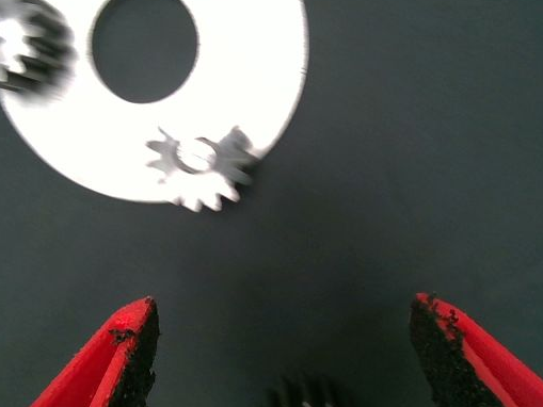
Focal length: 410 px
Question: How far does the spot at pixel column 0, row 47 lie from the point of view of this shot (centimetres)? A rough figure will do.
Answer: 14 centimetres.

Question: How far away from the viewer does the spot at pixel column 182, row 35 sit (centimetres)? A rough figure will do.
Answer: 18 centimetres.

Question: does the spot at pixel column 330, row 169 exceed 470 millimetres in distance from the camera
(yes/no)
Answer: No.

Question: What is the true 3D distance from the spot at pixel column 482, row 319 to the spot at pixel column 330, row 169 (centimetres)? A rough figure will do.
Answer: 11 centimetres.

